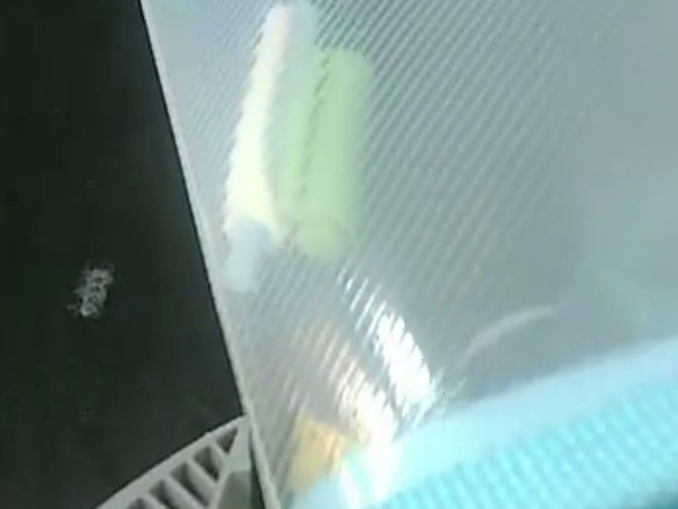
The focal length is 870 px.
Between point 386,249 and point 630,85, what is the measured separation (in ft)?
0.236

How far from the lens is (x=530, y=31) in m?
0.208

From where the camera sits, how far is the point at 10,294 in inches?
9.57

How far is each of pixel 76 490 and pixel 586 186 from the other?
160mm

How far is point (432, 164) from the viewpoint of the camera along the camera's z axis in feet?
0.624

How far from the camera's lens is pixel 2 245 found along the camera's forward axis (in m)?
0.243

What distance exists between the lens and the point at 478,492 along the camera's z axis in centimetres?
9.5

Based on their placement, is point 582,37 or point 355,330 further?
point 582,37

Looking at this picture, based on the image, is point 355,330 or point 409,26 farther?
point 409,26

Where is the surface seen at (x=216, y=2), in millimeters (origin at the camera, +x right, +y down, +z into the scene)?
(-30, -62, 223)

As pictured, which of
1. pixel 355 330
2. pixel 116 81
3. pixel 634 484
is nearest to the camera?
pixel 634 484

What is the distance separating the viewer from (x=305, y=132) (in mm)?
200

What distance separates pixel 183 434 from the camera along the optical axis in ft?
0.797

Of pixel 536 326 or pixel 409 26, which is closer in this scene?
pixel 536 326

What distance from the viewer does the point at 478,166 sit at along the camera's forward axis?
19.0cm

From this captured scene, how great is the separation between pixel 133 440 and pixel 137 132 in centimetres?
8.5

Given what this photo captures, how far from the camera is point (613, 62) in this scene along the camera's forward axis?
20.5 centimetres

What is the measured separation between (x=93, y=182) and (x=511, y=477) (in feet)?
0.576

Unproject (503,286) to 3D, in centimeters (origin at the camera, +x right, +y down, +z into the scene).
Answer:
(3.3, 0.6, 17.5)

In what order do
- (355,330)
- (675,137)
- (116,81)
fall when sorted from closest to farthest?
(355,330) < (675,137) < (116,81)

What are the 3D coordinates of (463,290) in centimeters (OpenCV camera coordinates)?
(2.5, 0.7, 17.3)
